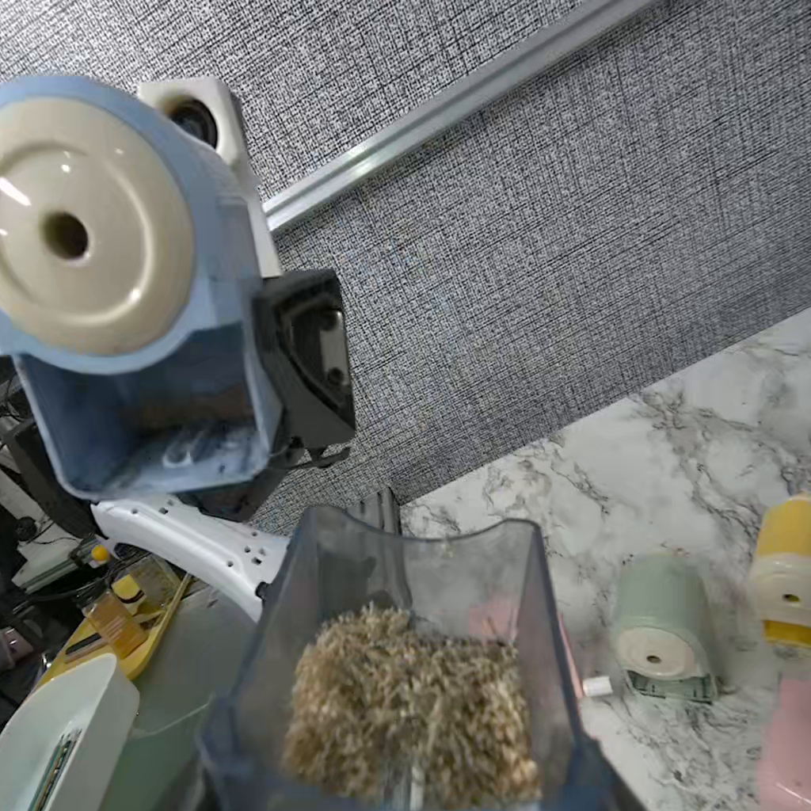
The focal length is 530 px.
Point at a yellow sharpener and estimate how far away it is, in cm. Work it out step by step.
Position in the image: (795, 582)
Edge pixels: (797, 496), (798, 645)
Apparent span = √((798 - 797)² + (645 - 496)²) = 149 px
Real span ≈ 9.7 cm
Distance from the camera = focal length · real span / apparent span = 530 · 9.7 / 149 = 34.5 cm
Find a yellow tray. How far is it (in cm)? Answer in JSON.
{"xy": [157, 622], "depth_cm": 81.0}
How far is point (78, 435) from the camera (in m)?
0.149
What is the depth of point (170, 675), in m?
0.713
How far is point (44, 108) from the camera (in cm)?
9.9
